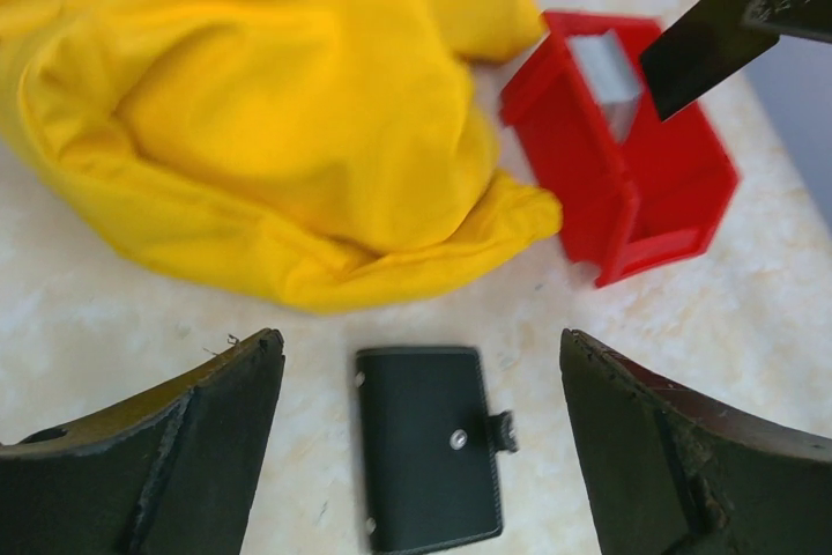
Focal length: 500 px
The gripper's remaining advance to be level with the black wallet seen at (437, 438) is 2.5 cm.
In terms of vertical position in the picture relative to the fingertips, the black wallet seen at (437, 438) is further down.
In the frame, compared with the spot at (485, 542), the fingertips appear higher.
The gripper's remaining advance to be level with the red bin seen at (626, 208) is 14.4 cm.
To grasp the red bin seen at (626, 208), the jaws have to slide right.
